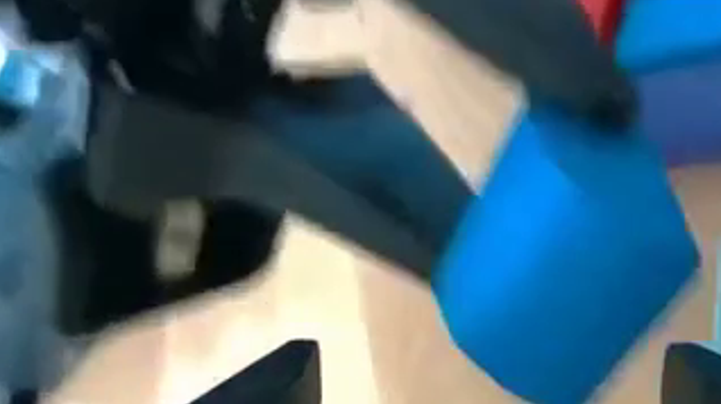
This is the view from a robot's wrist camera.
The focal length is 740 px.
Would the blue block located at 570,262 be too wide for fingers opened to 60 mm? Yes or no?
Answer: No.
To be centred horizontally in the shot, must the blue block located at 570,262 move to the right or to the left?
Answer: Left.
